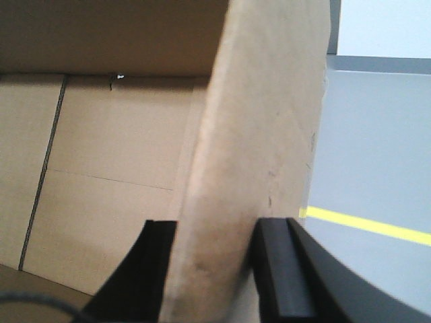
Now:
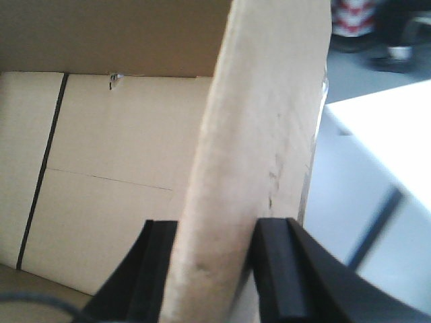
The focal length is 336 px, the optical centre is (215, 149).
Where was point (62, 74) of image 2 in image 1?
[62, 75]
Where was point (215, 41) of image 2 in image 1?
[216, 44]
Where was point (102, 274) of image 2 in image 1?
[105, 274]
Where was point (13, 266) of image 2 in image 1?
[15, 267]
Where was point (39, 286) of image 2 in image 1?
[42, 286]
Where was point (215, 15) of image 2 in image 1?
[216, 19]
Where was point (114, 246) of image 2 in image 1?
[116, 246]
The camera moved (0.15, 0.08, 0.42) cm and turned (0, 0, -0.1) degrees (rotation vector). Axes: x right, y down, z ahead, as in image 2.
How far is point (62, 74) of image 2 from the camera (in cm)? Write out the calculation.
Same point in image 1: (62, 75)
Lens distortion: small
With the camera's turn undone = (62, 75) rotated by (0, 0, 0.1) degrees = (62, 75)
Shift in y = 75 - 74 = 1 px, too small to triangulate
Depth by eye ~ 43.8 cm
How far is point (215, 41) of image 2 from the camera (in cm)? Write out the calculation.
Same point in image 1: (216, 44)
Lens distortion: small
With the camera's turn undone = (216, 44) rotated by (0, 0, 0.1) degrees = (216, 44)
Shift in y = 44 - 41 = 3 px, too small to triangulate
Depth by eye ~ 29.8 cm
